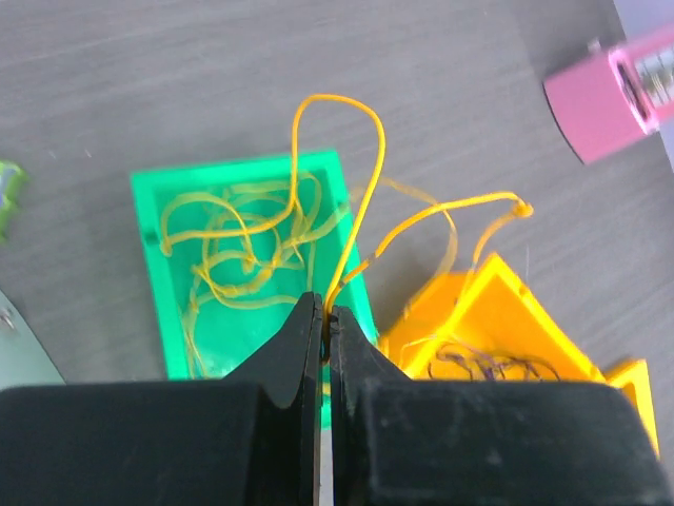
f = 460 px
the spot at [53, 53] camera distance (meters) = 0.303
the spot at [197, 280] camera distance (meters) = 0.311
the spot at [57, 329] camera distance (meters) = 0.289
